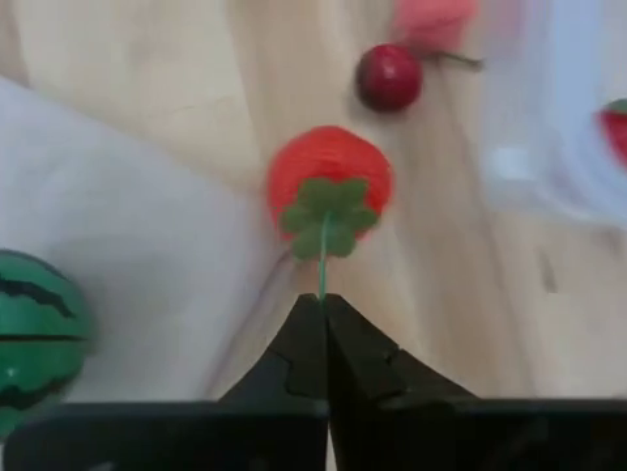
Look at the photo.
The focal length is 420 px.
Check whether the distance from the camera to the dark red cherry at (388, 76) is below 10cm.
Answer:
no
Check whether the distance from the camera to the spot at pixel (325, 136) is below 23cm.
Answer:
yes
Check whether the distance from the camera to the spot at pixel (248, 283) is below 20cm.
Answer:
yes
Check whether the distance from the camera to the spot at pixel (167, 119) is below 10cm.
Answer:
no
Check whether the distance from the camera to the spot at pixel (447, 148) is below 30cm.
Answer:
yes
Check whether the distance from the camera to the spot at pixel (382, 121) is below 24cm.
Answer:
yes
